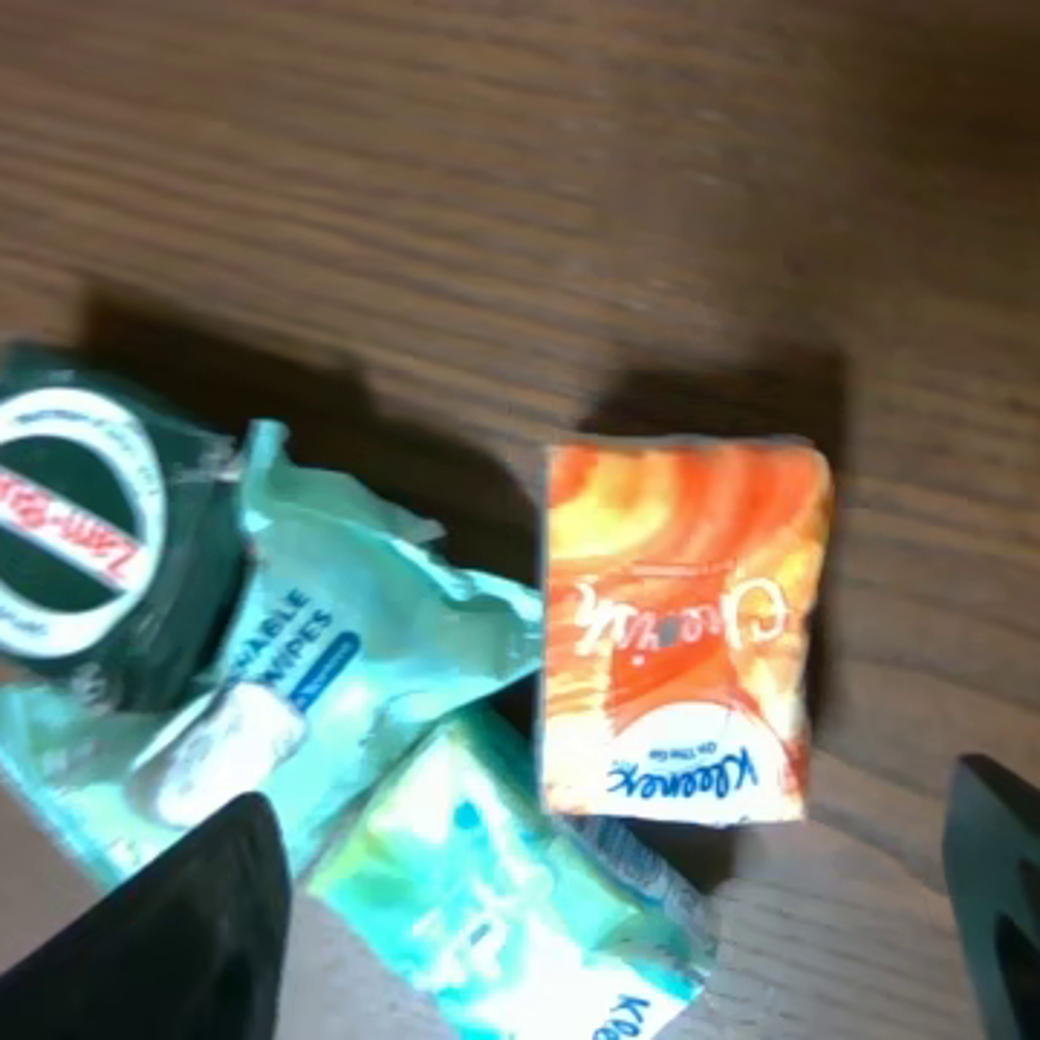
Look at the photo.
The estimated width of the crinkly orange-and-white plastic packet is 5 centimetres.
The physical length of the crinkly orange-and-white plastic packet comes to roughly 7 centimetres.
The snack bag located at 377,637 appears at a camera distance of 18 centimetres.
